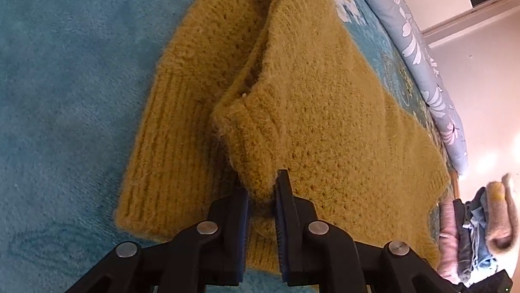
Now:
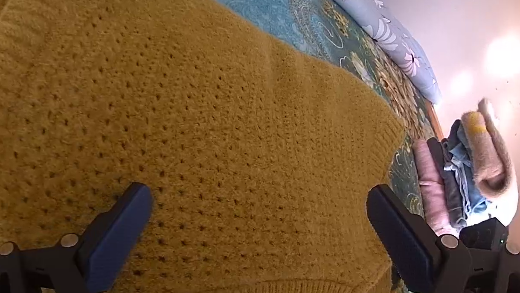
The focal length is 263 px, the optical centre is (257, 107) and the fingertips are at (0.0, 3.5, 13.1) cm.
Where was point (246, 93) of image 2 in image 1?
[377, 124]
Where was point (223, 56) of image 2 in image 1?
[370, 95]
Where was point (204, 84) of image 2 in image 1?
[361, 111]
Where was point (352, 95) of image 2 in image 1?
[423, 145]
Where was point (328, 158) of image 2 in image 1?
[407, 185]
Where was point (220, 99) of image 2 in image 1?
[368, 124]
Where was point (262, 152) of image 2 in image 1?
[382, 168]
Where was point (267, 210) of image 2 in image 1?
[383, 205]
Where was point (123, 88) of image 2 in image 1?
[329, 98]
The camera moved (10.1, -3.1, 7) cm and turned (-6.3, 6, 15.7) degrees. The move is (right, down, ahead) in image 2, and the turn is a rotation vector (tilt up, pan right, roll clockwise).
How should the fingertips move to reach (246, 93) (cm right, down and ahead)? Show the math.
In image 1: (377, 124)
Lens distortion: too large to triangulate
Depth ≈ 19.0 cm
Right of the camera = (x - centre x) * depth / focal length = (246 - 257) * 19.0 / 263 = -0.8 cm
Down from the camera = (y - centre y) * depth / focal length = (93 - 107) * 19.0 / 263 = -1.0 cm
From the fingertips = (right, down, depth) - fingertips = (-0.8, -1.0, 19.0) - (0.0, 3.5, 13.1) = (-0.8, -4.5, 5.9) cm
If I closed now, would that point be between the fingertips? no
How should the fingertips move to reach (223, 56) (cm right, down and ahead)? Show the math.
In image 1: (370, 95)
Lens distortion: too large to triangulate
Depth ≈ 19.2 cm
Right of the camera = (x - centre x) * depth / focal length = (223 - 257) * 19.2 / 263 = -2.5 cm
Down from the camera = (y - centre y) * depth / focal length = (56 - 107) * 19.2 / 263 = -3.7 cm
From the fingertips = (right, down, depth) - fingertips = (-2.5, -3.7, 19.2) - (0.0, 3.5, 13.1) = (-2.5, -7.2, 6.1) cm
If I closed now, would that point be between the fingertips? no
